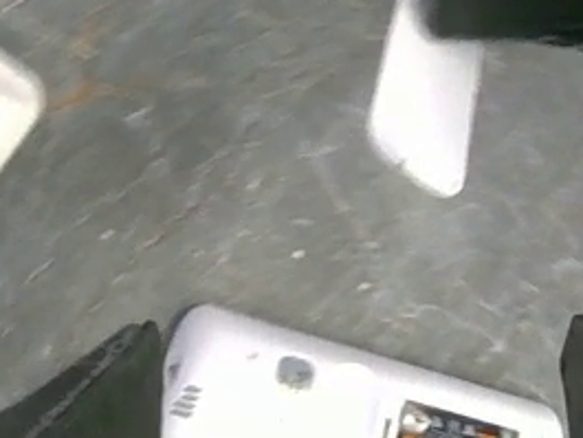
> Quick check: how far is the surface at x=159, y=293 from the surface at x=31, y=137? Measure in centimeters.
~6.2cm
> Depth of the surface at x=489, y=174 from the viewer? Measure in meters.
~0.349m
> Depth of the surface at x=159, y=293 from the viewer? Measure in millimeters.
~305mm
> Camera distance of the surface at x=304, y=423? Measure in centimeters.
~29.2cm
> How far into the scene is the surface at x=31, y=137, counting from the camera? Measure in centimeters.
~29.8cm
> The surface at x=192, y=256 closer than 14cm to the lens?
No
